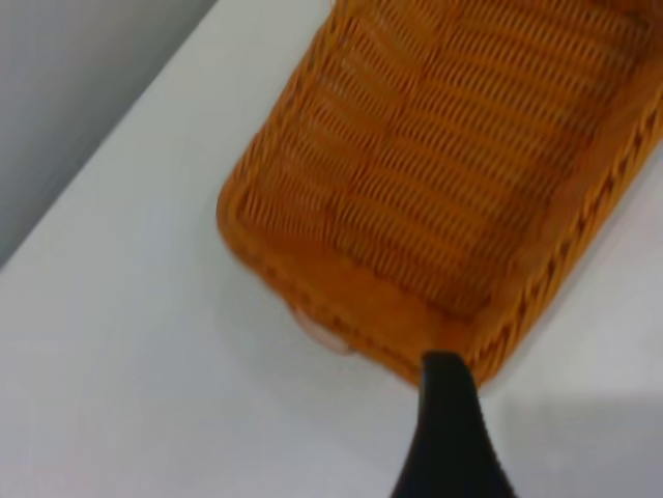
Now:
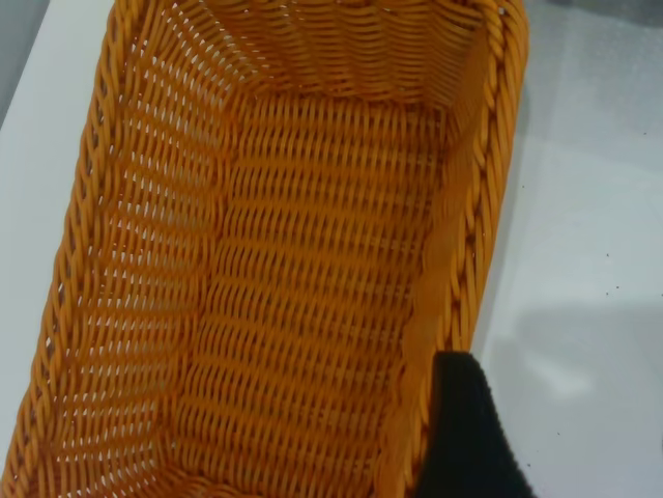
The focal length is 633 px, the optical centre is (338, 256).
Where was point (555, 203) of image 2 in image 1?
out of view
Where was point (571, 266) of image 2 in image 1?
out of view
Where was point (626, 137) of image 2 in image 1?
out of view
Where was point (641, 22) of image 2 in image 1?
out of view
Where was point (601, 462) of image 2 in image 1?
out of view
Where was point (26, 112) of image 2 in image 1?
out of view
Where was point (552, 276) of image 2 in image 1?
out of view
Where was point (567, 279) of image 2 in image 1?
out of view
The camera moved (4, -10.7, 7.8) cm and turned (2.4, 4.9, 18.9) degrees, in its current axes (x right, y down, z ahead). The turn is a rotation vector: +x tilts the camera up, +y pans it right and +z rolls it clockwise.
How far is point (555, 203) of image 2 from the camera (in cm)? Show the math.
In image 1: out of view, so can't triangulate
Estimated depth ≈ 29.4 cm
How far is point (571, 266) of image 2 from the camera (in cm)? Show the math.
In image 1: out of view, so can't triangulate
Estimated depth ≈ 29.1 cm
